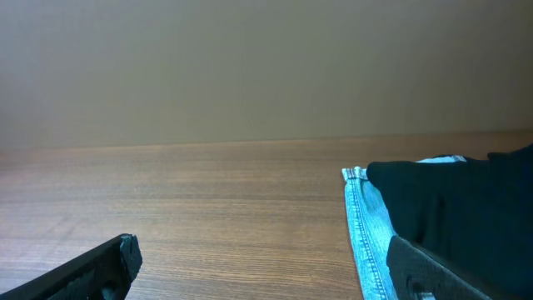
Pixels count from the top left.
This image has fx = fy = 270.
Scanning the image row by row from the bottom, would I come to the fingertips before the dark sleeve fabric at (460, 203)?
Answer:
yes
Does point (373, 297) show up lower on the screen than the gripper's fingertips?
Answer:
yes
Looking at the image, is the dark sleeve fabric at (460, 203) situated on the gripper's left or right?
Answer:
right
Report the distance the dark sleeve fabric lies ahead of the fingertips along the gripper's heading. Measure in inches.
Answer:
approximately 8.4 inches
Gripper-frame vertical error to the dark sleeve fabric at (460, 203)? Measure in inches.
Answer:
down: 5.3 inches
